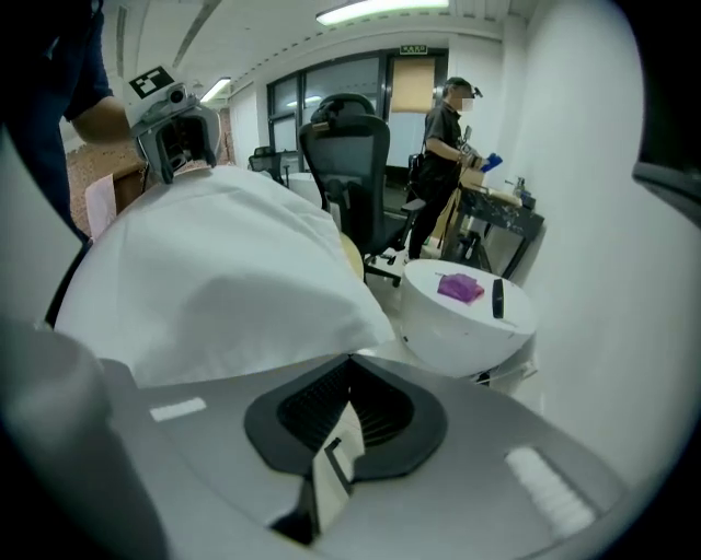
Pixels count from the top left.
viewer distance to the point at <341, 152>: 24 inches
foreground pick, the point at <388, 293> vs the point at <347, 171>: the point at <347, 171>
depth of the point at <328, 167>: 28 inches
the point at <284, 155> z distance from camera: 117 inches
